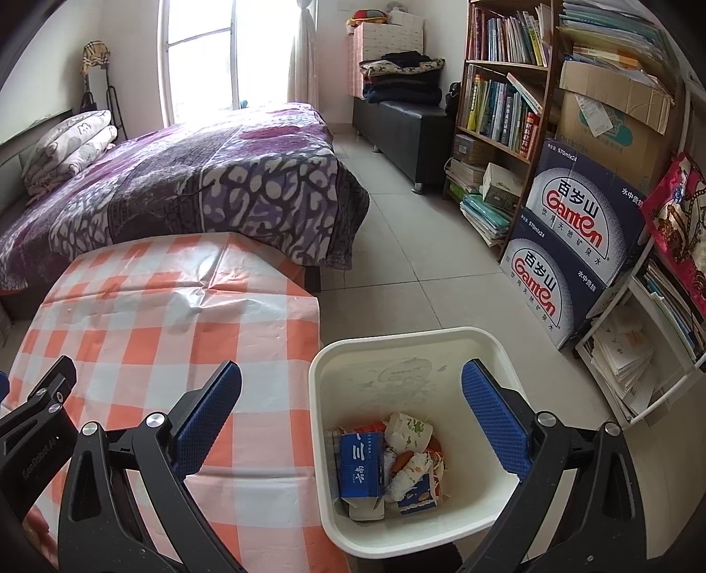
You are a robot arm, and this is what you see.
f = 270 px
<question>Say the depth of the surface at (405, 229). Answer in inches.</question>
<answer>37.9 inches, roughly.</answer>
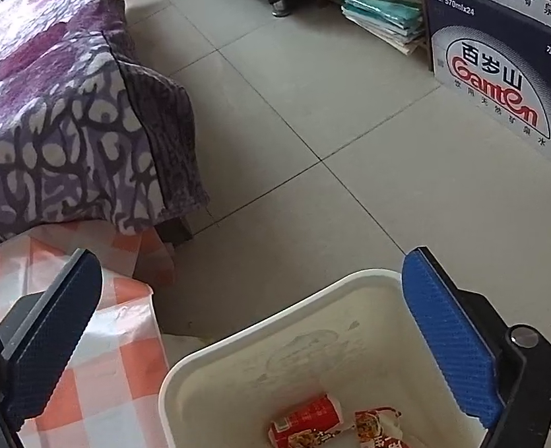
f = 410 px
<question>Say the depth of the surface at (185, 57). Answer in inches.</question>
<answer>45.0 inches, roughly.</answer>
